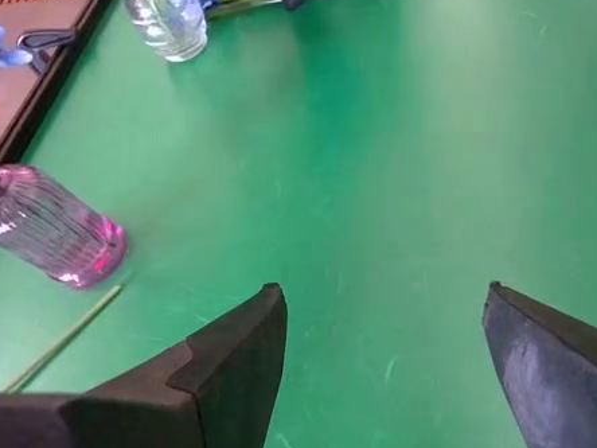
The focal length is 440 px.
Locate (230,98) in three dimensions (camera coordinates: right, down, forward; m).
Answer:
(-0.069, -0.129, 0.462)

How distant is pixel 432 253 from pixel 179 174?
249 millimetres

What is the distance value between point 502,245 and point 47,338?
362 mm

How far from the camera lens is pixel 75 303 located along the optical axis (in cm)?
38.3

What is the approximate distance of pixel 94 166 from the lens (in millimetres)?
469

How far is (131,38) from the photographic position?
577 millimetres

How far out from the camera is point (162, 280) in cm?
36.7

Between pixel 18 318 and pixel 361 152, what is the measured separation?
0.323 metres

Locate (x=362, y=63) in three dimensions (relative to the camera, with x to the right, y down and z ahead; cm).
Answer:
(6.5, -16.0, 43.1)

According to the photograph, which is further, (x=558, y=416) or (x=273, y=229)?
(x=273, y=229)

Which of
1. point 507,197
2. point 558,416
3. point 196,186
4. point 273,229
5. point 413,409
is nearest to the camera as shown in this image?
point 558,416

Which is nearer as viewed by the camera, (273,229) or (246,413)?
(246,413)

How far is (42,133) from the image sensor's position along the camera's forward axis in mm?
526

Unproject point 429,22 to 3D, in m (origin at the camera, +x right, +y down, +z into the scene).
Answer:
(0.135, -0.208, 0.435)

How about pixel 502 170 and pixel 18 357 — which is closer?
pixel 502 170

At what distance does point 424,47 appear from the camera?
1.374ft

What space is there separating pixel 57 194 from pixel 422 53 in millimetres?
340

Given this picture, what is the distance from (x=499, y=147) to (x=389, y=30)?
0.191 meters

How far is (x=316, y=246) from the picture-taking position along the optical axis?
0.339 m

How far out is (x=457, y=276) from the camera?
0.292 metres

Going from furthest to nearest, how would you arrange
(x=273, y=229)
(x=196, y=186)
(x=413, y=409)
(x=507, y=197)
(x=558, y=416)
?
1. (x=196, y=186)
2. (x=273, y=229)
3. (x=507, y=197)
4. (x=413, y=409)
5. (x=558, y=416)

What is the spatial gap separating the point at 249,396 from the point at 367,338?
224 mm

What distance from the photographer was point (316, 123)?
1.337 feet
